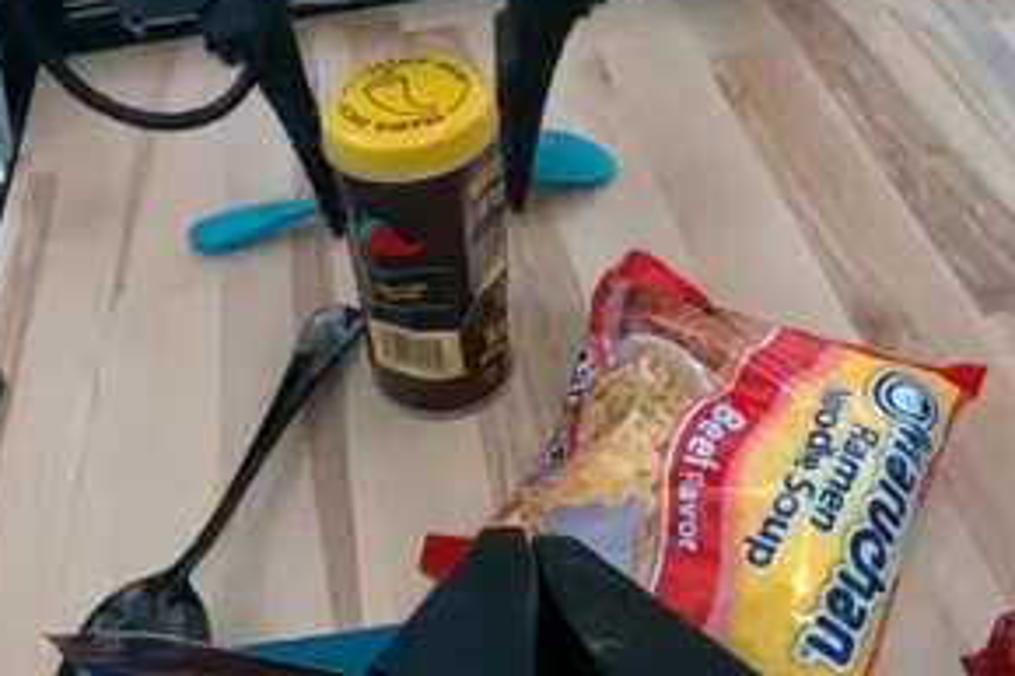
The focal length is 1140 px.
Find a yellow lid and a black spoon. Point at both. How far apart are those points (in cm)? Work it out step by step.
Yellow lid: pixel (407, 120), depth ≈ 31.4 cm
Black spoon: pixel (159, 604), depth ≈ 31.7 cm
Difference across the image ≈ 15.1 cm
Depth difference = 31.7 - 31.4 = 0.3 cm
Straight-line distance = sqrt(difference across the image^2 + depth difference^2) = sqrt(15.1^2 + 0.3^2) = 15.1 cm
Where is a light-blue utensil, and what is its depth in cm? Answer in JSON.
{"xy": [572, 155], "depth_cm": 46.5}
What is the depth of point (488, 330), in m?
0.366
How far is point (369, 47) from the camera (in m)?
0.565
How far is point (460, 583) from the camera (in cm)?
9.1
